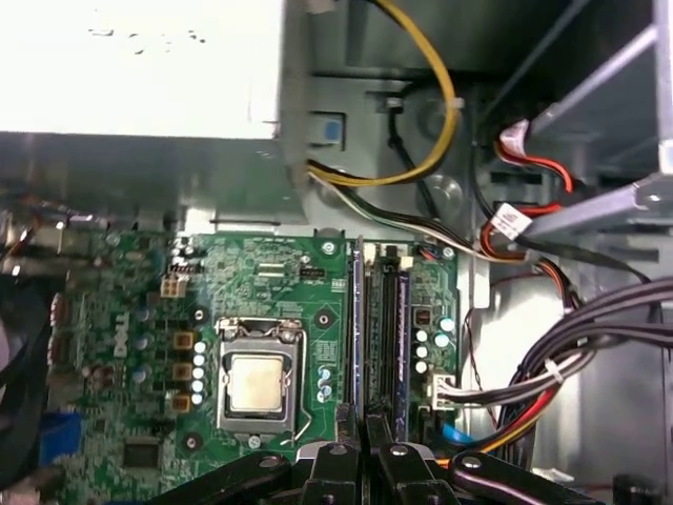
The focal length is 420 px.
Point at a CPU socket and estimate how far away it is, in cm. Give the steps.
Position in the image: (263, 360)
Edge pixels: (260, 318), (260, 436)
Span in pixels = 436 - 318 = 118 px
Real span ~ 6.8 cm
Depth = focal length * real span / span in pixels = 420 * 6.8 / 118 = 24.2 cm
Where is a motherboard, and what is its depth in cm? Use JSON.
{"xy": [202, 352], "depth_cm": 24.8}
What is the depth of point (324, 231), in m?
0.266
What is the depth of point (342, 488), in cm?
8.9
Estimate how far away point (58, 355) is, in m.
0.245
